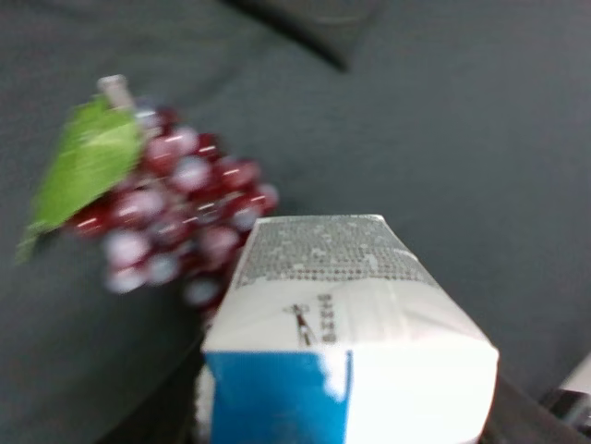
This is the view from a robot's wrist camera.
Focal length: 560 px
I need to know: is pixel x=537, y=321 nearer the camera than pixel x=111, y=163 is?
Answer:
no
Pixel x=102, y=145 and pixel x=44, y=53: how much farther off is the second one? Write numbers in words.
Answer:
four centimetres
Depth check: is pixel x=171, y=96 in front of pixel x=163, y=215 from the camera's point of view?
Answer:
no
Estimate the distance from the camera to pixel x=35, y=102. Write numbers in words.
Answer:
twenty-eight centimetres
Can you measure pixel x=44, y=53 to pixel x=171, y=96? Write numbers in words.
Answer:
seven centimetres
